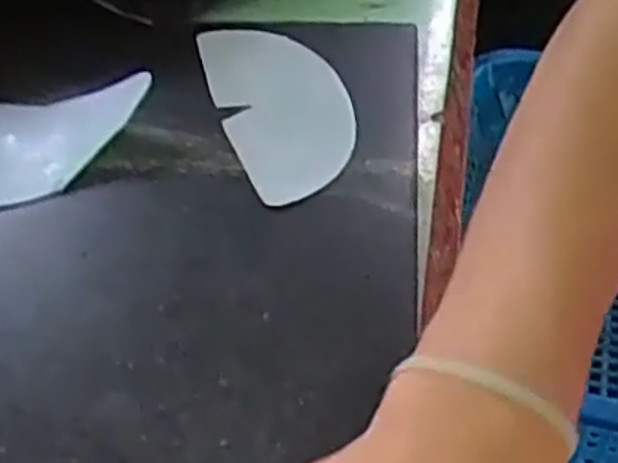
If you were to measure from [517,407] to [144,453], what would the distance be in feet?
0.50

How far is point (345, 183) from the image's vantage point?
1.352 feet

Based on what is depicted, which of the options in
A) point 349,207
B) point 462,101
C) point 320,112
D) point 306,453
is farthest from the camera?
point 462,101

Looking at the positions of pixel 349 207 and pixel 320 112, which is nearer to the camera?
pixel 349 207

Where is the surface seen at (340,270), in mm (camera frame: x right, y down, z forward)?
(14, 17, 377)

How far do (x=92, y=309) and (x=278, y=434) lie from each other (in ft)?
0.32

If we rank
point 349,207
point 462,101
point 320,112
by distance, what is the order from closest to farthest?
point 349,207 → point 320,112 → point 462,101

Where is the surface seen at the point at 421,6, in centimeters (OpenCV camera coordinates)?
(7.0, -14.1, 54.3)

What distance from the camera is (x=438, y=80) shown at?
500 mm

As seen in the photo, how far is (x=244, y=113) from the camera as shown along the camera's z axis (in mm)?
455

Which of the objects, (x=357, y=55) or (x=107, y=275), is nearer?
(x=107, y=275)

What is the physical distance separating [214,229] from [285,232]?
0.108ft

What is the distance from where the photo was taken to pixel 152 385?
342mm

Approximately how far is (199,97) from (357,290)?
16.3cm

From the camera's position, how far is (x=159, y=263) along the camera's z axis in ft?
1.25

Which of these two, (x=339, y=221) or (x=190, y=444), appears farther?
(x=339, y=221)

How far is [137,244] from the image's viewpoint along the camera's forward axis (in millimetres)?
394

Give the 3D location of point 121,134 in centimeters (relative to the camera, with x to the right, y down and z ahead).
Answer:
(-9.4, -4.8, 43.7)

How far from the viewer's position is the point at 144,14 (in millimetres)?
504

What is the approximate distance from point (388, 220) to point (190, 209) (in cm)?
9.3

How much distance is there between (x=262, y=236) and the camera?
39.3cm

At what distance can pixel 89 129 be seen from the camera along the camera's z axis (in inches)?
17.05

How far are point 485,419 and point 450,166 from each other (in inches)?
10.40
